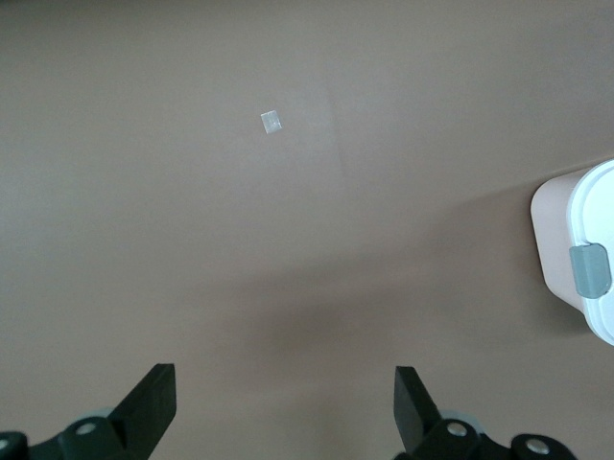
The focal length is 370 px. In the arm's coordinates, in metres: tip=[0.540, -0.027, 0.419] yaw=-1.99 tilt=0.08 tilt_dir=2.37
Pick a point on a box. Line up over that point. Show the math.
Box: at (580, 253)
Going straight down, the gripper lands at: (311, 228)
Error right in the picture ≈ 0.322 m
Error up in the picture ≈ -0.012 m
Picture right, in the arm's axes = (cos(yaw), sin(yaw)) = (cos(-1.99), sin(-1.99)) = (-0.407, -0.913)
Picture up, in the arm's axes = (-sin(yaw), cos(yaw)) = (0.913, -0.407)
Move = error right · picture right + error up · picture up = 0.322 · (-0.407, -0.913) + (-0.012) · (0.913, -0.407) = (-0.142, -0.289) m
Target = tip + move = (0.540, -0.027) + (-0.142, -0.289) = (0.398, -0.316) m
Length of the move = √((-0.142)² + (-0.289)²) = 0.322 m
Lined up before the move (within 0.02 m)? 0.322 ≥ 0.02, so no
